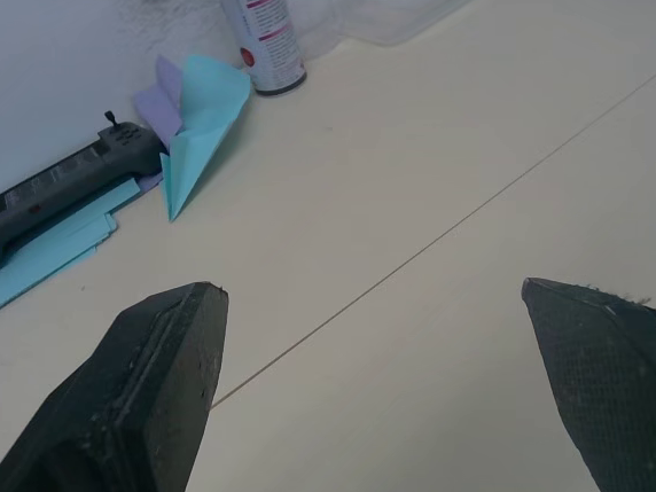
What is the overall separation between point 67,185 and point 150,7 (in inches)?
8.63

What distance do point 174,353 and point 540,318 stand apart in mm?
70

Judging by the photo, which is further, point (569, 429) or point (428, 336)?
point (428, 336)

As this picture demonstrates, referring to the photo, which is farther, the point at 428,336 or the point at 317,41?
the point at 317,41

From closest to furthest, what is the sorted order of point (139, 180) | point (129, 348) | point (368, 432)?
point (129, 348) → point (368, 432) → point (139, 180)

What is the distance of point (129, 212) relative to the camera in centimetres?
45.6

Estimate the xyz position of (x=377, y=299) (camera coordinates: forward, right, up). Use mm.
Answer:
(279, 31, -33)

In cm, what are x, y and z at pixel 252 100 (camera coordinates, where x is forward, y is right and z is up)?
(55.0, -9.1, 17.6)

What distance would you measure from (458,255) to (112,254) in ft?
1.00

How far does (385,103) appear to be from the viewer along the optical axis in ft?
1.51

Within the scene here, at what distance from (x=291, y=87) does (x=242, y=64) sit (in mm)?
91

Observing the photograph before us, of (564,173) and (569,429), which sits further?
(564,173)

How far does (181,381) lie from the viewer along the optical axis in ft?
0.22

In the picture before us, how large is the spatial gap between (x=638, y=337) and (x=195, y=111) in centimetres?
47.8

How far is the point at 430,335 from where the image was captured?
0.25m

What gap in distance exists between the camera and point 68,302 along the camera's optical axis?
380 millimetres

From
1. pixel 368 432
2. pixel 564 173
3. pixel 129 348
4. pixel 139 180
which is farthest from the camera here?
pixel 139 180

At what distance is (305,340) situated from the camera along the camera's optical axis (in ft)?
0.89

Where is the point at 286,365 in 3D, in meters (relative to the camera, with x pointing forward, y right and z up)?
(0.261, -0.024, -0.069)

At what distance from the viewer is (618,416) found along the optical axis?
67 millimetres

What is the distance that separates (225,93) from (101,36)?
14.9 cm

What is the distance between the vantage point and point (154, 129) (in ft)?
1.59

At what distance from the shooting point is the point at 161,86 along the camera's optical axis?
52.2cm
